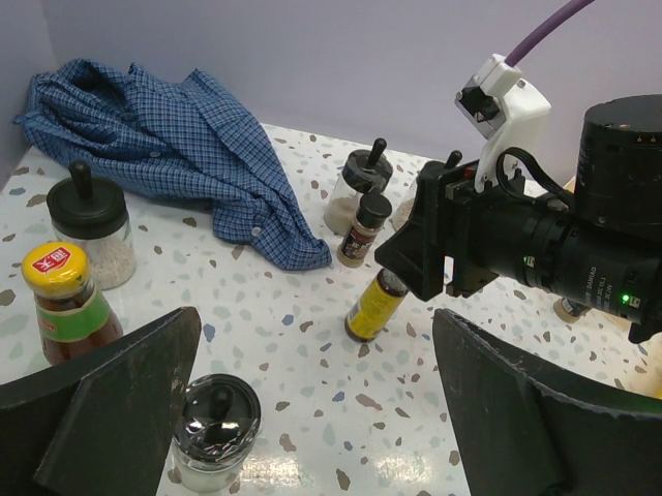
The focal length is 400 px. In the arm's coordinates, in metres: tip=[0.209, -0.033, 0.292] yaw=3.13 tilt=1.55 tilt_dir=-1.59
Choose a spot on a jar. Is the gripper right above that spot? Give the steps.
Jar: at (88, 211)
Spot straight below the gripper: (251, 450)
Gap right in the image ~ -0.169 m
Gap up in the image ~ 0.178 m
Image right, in the arm's axes = (cos(yaw), sin(yaw)) = (cos(3.13), sin(3.13)) = (-1.000, 0.012)
Image up, in the arm's axes = (-sin(yaw), cos(yaw)) = (-0.012, -1.000)
Move = gap right * image right + gap up * image up = -0.169 * (-1.000, 0.012) + 0.178 * (-0.012, -1.000) = (0.167, -0.180) m
New position = tip + move = (0.209, -0.033) + (0.167, -0.180) = (0.376, -0.213) m
Distance to move = sqrt(0.167**2 + (-0.180)**2) = 0.246 m
Lined up (within 0.02 m)? 0.246 >= 0.02, so no
